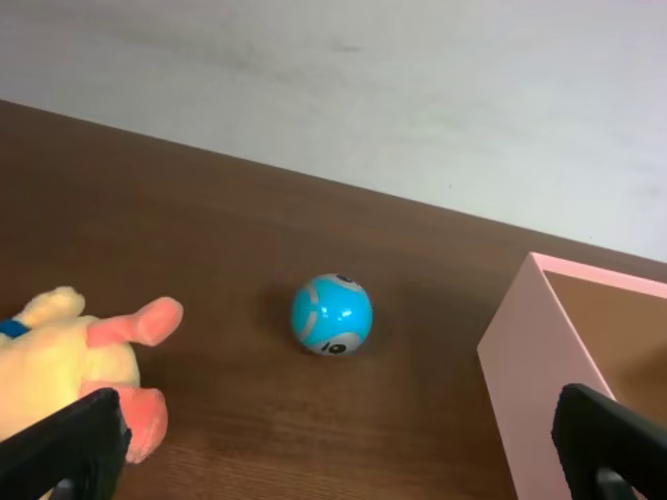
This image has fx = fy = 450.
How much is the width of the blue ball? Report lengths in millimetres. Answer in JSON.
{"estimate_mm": 58}
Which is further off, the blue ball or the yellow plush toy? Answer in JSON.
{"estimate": "blue ball"}
